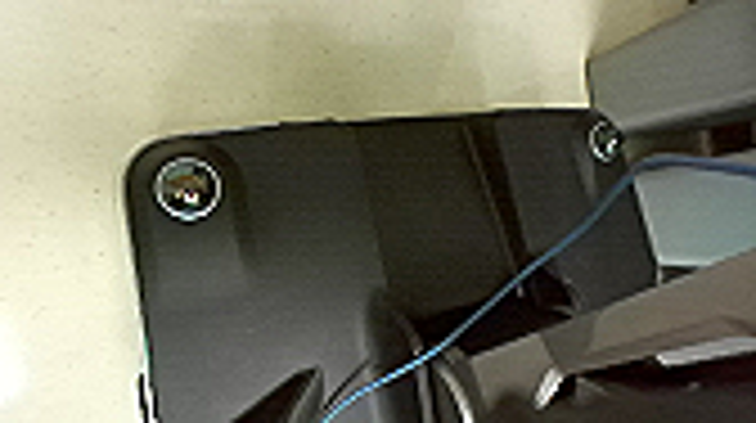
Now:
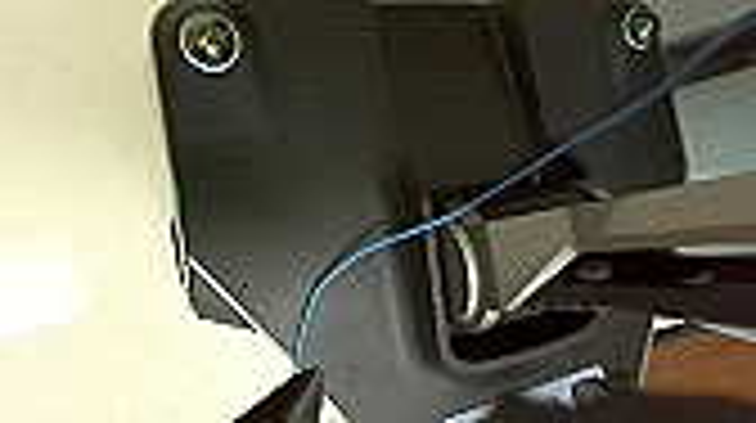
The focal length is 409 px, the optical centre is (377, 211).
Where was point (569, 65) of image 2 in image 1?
[543, 180]
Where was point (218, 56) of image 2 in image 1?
[195, 204]
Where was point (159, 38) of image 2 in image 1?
[133, 188]
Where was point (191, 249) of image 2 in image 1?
[159, 412]
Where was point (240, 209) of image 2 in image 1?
[217, 363]
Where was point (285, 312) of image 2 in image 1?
out of view
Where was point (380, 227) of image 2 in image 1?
[368, 364]
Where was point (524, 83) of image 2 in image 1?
[502, 198]
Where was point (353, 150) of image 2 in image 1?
[336, 288]
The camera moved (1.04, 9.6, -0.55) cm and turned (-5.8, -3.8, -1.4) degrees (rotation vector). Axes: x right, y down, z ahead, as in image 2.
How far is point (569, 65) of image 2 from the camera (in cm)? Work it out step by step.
In image 1: (543, 180)
Lens distortion: small
Without the rotation = (543, 180) rotated by (5.8, 3.8, 1.4) degrees = (579, 141)
Disparity in y = 141 - 65 = 76 px
Pixels from centre = 141 - 211 = -70 px
Depth = (focal length * move down - pixels from centre * move ahead) / disparity = (409 * 9.6 - (-70) * (-0.55)) / 76 = (3926.4 - 38.5) / 76 = 3887.9 / 76 = 51.2 cm
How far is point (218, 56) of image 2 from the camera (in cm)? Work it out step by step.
In image 1: (195, 204)
Lens distortion: small
Without the rotation = (195, 204) rotated by (5.8, 3.8, 1.4) degrees = (226, 159)
Disparity in y = 159 - 56 = 103 px
Pixels from centre = 159 - 211 = -52 px
Depth = (focal length * move down - pixels from centre * move ahead) / disparity = (409 * 9.6 - (-52) * (-0.55)) / 103 = (3926.4 - 28.6) / 103 = 3897.8 / 103 = 37.8 cm
